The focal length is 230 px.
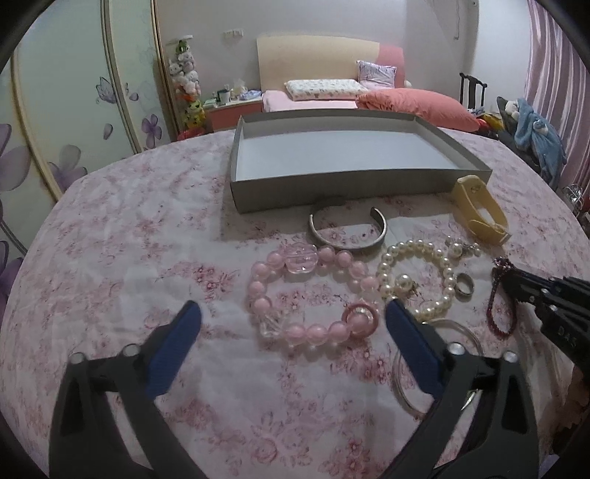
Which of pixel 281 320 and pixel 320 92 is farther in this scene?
pixel 320 92

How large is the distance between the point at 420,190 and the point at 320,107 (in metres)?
1.439

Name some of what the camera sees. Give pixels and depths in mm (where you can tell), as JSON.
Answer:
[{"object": "pink bead bracelet", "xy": [313, 294]}, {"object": "silver cuff", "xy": [346, 228], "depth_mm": 187}, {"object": "empty grey tray", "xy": [332, 188], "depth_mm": 196}]

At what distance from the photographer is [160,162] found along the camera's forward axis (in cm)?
30.0

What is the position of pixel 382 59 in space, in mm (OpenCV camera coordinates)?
(867, -1786, 1566)

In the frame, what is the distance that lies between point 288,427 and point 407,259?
14.5 cm

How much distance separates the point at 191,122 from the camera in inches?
65.38

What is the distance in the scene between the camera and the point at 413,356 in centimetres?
7.4

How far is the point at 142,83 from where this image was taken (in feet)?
3.511

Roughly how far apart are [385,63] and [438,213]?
2350 millimetres

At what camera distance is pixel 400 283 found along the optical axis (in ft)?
0.467

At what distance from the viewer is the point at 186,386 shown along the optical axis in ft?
0.342

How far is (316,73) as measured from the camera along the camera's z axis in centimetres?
165.2

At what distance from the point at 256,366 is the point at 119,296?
0.130m

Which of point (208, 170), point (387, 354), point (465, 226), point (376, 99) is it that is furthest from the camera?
point (376, 99)

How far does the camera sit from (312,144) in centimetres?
29.6

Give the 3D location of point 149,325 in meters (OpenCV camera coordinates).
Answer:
(-0.104, 0.061, 0.129)
